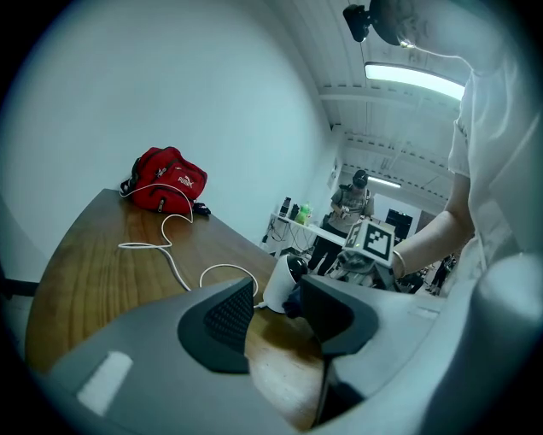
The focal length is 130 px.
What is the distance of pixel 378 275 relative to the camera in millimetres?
157

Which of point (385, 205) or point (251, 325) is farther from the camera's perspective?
point (385, 205)

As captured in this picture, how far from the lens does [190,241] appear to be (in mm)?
368

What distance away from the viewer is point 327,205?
9.894 feet

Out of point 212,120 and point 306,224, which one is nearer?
point 212,120

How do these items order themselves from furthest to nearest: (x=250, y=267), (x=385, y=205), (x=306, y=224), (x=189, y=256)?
(x=385, y=205) → (x=306, y=224) → (x=250, y=267) → (x=189, y=256)

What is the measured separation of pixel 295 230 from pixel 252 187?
100.2cm

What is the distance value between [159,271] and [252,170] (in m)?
1.117

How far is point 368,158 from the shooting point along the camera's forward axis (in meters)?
3.052

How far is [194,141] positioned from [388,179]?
15.899 ft

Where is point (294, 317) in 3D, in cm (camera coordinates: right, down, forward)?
(3.9, 17.0, 18.5)

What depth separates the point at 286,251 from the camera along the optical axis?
81.44 inches

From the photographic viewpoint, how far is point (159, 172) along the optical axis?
1.440 feet

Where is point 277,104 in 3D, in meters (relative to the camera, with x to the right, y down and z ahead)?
(0.061, -1.160, 1.072)

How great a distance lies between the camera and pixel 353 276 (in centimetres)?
18.8

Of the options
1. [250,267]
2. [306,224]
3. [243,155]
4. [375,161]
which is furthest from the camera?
[375,161]

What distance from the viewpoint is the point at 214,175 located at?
897mm

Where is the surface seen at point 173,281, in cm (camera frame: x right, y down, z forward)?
(-18.9, 12.4, 20.1)

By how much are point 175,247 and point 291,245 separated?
1.942m

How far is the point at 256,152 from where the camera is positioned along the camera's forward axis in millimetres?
1126

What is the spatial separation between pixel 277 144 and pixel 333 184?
7.123 feet

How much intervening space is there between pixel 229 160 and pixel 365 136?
3228 millimetres

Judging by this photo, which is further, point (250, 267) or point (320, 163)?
point (320, 163)
